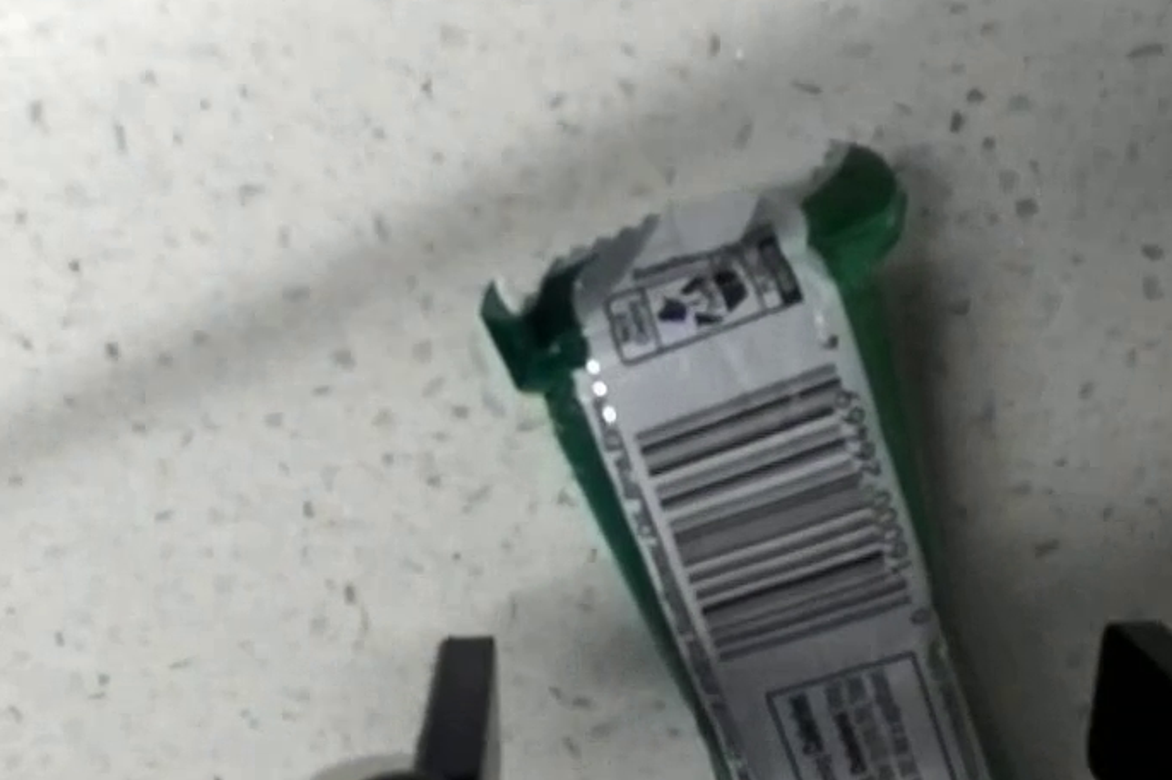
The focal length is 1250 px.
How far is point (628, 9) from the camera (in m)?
0.154
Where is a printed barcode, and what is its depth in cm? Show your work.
Location: (781, 517)
Edge pixels: (736, 396), (817, 633)
Span in pixels = √((817 − 736)² + (633 − 396)²) = 250 px
True span ≈ 3.1 cm
Distance = focal length × true span / span in pixels = 1250 × 3.1 / 250 = 15.5 cm
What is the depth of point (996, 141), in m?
0.158
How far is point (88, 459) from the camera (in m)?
0.176
